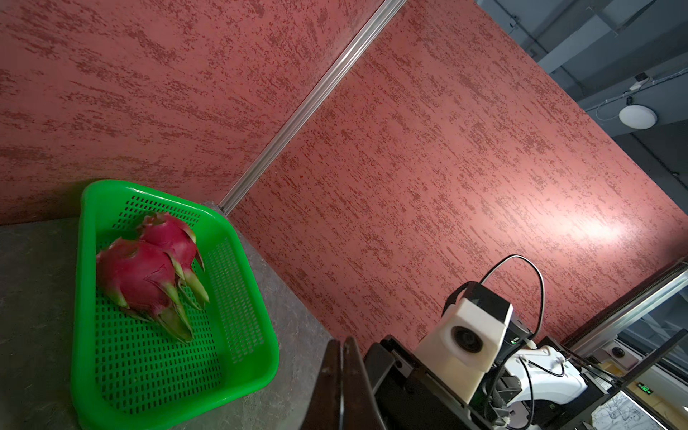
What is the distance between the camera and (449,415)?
0.173m

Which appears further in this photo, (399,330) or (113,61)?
(399,330)

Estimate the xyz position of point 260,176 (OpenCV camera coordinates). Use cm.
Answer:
(-27.5, -11.8, 81.9)

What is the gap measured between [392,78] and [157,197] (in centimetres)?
66.9

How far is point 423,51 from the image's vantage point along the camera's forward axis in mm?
703

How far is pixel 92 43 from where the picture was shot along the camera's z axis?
0.894 feet

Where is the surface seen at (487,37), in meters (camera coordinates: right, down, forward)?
(0.405, -0.460, 0.671)

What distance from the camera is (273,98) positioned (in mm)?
615

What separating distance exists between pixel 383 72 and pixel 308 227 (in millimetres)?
507

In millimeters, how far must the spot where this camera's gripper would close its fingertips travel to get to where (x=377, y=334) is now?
783

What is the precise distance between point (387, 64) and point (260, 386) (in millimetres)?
796

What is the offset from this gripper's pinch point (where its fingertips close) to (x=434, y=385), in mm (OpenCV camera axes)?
(72, 75, 93)

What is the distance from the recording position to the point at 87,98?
0.309 m

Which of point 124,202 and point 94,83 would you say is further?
point 124,202

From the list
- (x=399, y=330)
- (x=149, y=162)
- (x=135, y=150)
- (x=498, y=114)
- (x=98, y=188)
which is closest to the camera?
(x=98, y=188)

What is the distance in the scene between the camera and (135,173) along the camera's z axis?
0.454m

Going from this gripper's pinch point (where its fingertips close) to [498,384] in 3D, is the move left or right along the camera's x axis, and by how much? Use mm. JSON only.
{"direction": "right", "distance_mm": 187}

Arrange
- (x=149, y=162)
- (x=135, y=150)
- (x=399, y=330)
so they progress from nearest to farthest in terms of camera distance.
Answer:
(x=135, y=150), (x=149, y=162), (x=399, y=330)

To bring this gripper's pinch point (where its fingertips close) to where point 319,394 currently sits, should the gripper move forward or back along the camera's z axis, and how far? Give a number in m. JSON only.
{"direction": "back", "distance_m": 0.028}

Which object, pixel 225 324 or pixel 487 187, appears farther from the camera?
pixel 487 187

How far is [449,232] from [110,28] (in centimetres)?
78.8

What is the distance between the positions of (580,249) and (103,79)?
3.534ft

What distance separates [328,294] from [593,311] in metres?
0.776

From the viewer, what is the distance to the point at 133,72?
0.324 m

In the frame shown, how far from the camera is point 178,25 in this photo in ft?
1.062

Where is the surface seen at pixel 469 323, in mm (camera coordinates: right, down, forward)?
(85, 69, 161)

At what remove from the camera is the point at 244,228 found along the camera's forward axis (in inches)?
33.34
